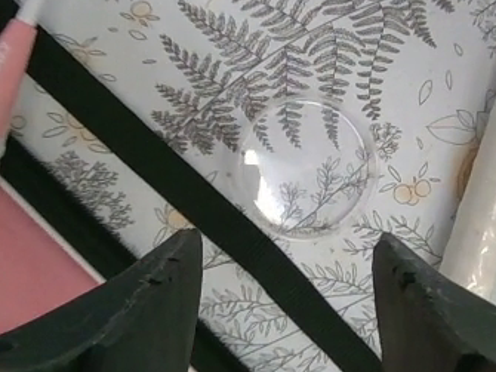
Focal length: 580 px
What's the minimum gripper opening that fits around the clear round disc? 0.064 metres.
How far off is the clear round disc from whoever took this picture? 0.264 metres.
